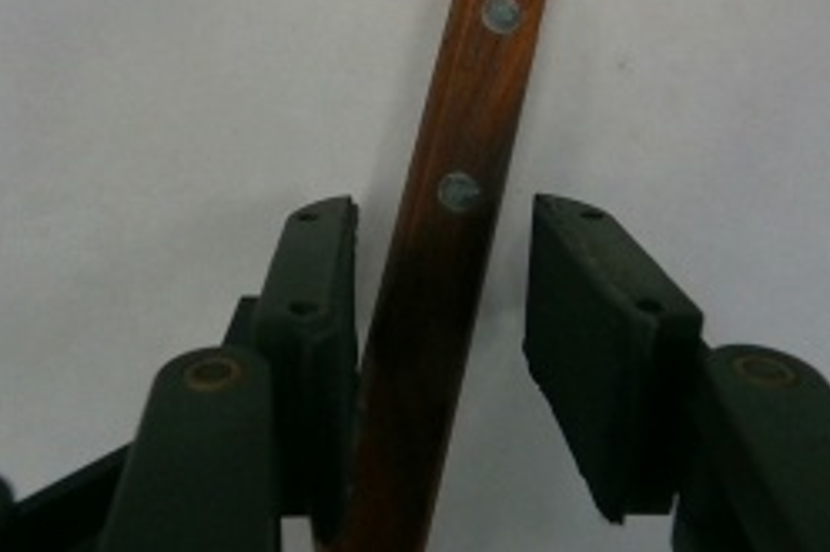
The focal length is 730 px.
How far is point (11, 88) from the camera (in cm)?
11.4
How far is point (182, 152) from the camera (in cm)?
11.5
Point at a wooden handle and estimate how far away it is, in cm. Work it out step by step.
Location: (416, 349)
Opposite edges: (390, 257), (481, 278)
Apparent size = sqrt((481 - 390)^2 + (278 - 257)^2) = 93 px
Physical size ≈ 1.4 cm
Distance = focal length * physical size / apparent size = 730 * 1.4 / 93 = 11.0 cm
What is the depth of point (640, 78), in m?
0.118
